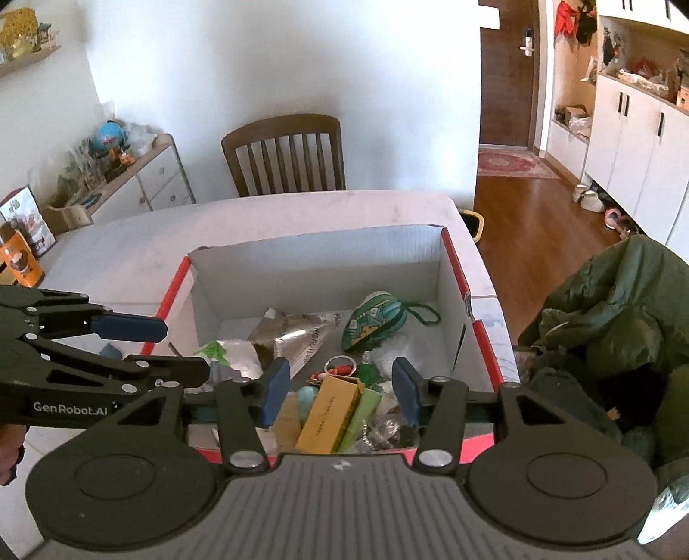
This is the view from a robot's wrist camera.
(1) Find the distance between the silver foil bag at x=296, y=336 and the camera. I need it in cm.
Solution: approximately 31.4 cm
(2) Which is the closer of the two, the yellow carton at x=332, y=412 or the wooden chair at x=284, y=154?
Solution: the yellow carton
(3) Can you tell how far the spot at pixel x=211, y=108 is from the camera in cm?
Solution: approximately 108.7 cm
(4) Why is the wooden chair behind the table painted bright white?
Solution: The chair behind the table is brown, not bright white.
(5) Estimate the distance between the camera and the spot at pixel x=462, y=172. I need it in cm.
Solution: approximately 123.6 cm
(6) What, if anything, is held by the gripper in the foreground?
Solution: The gripper in the foreground is not holding anything.
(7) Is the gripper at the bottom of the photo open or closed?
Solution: The gripper is open, with its two jaws spread apart.
